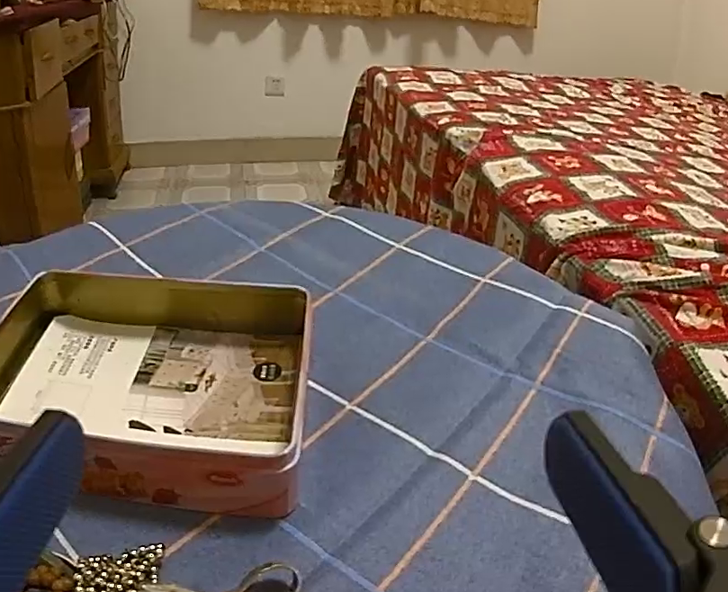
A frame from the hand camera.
[request] How far is the point at x=417, y=111 from where the picture was taken (inches)? Answer in JSON.
[reply] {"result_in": 42.0}
[request] What is the depth value of the open tin @ x=139, y=374 (inches)? Answer in JSON.
[reply] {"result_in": 13.4}
[request] What is the Euclidean distance between the open tin @ x=139, y=374 and the point at x=417, y=111 (inches)? Answer in JSON.
[reply] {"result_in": 34.7}
[request] What's the straight distance from the counter @ x=462, y=365 over to the point at x=534, y=187 (inches)? Answer in JSON.
[reply] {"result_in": 16.1}
[request] If I'm looking through this camera, how far away is the counter @ x=462, y=365 (inches)? Answer in JSON.
[reply] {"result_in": 15.0}
